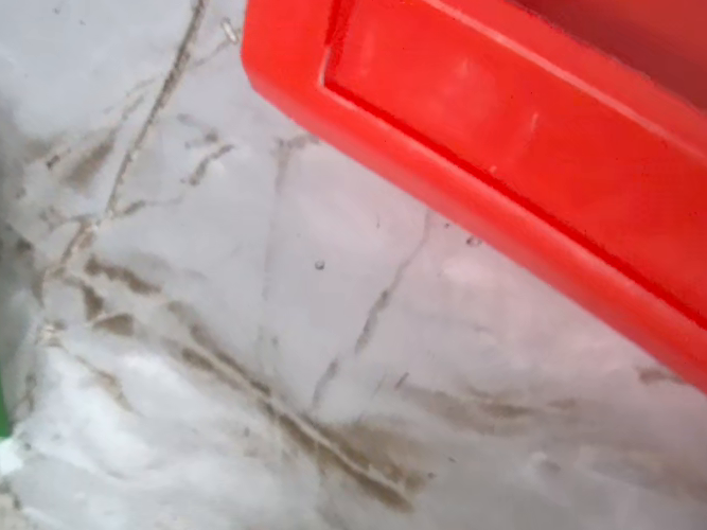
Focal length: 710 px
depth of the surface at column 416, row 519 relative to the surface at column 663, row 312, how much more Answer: 0.026m.
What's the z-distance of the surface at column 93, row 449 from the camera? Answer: 0.134m.
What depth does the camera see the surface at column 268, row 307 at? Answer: 0.137m.
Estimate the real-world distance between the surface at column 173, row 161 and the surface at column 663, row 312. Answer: 0.097m.
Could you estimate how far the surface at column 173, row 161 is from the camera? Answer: 0.148m.
